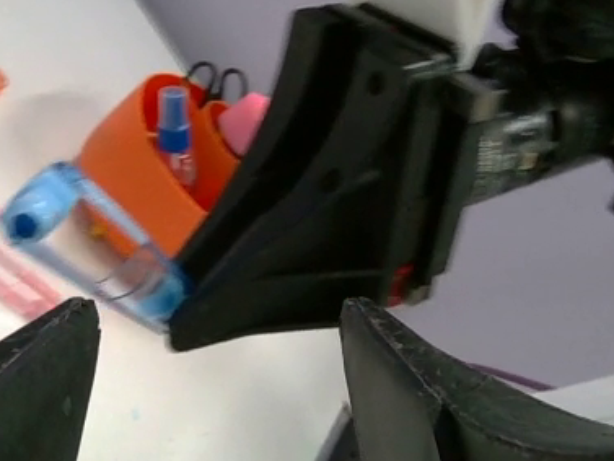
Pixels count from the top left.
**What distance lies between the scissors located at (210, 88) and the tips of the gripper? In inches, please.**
15.7 inches

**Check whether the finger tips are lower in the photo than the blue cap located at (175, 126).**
yes

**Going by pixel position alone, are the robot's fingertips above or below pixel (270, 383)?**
above

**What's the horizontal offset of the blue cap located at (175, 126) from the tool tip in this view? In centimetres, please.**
left by 3.7 centimetres

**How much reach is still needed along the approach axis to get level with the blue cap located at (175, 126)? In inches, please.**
9.4 inches

